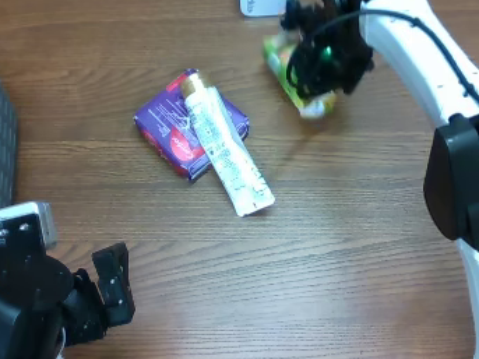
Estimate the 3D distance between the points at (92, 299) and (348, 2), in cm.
38.8
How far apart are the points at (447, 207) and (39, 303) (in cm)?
36.1
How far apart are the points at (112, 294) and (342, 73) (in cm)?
41.3
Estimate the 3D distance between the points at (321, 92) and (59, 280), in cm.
46.9
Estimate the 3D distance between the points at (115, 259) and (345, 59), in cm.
38.4
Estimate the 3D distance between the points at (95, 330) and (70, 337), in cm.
2.4
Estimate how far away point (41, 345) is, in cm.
43.5
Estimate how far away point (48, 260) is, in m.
0.45
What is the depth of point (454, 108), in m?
0.55
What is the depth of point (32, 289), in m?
0.42
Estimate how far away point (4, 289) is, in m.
0.41
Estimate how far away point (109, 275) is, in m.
0.55
